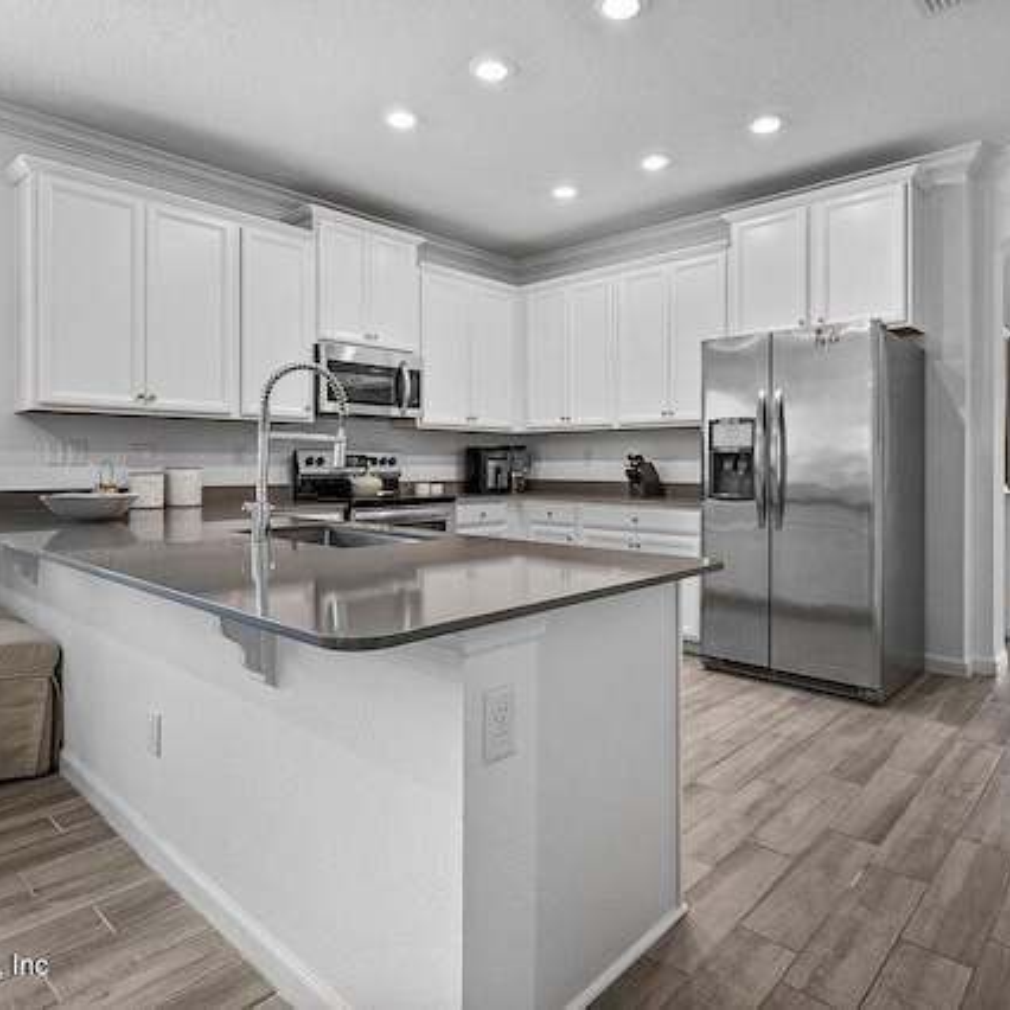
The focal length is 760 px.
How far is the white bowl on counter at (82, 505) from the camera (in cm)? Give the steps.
Endpoints: (39, 499), (136, 499)
True size ~ 36.4 cm
Size in the image = 136 - 39 = 97 px
Depth = focal length * true size / size in the image = 760 * 36.4 / 97 = 285.2 cm
